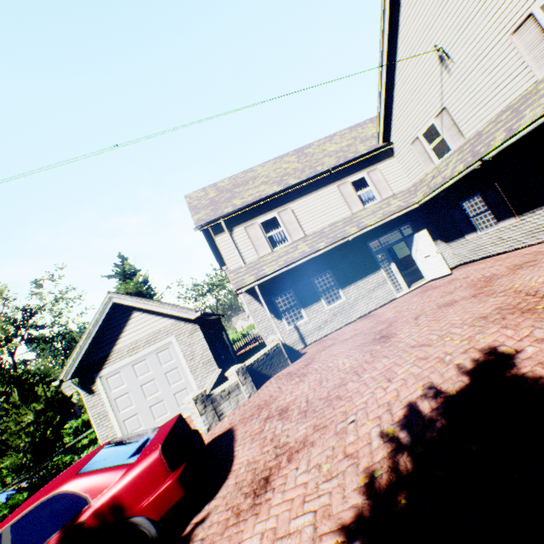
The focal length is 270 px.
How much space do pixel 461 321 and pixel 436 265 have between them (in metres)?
7.94

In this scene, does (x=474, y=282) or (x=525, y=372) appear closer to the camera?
(x=525, y=372)

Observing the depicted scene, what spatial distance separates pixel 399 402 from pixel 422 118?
40.4ft

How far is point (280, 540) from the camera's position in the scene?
2.70m

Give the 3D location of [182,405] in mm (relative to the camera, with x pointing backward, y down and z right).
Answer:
(-11305, 5564, -3727)

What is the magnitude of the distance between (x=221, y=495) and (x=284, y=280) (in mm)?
9050

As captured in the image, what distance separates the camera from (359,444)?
10.9 ft

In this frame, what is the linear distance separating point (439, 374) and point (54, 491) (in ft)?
18.4

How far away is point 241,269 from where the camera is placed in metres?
12.2

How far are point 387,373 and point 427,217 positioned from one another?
11.4m

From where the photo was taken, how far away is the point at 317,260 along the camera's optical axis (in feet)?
41.9

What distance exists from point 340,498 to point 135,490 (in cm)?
276

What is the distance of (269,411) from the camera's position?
587 centimetres

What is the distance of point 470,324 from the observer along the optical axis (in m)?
5.11

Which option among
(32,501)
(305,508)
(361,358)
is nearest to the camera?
(305,508)

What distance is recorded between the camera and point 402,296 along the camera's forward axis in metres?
12.9

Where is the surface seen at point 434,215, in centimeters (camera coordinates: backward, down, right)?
(-1327, -276, 794)

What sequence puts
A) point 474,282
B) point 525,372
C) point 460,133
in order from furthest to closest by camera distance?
point 460,133 → point 474,282 → point 525,372

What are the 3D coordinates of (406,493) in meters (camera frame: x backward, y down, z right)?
(-2.39, 1.94, 1.18)

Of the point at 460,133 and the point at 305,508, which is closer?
the point at 305,508

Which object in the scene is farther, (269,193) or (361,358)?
(269,193)

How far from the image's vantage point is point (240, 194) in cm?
1434

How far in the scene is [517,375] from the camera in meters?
3.15
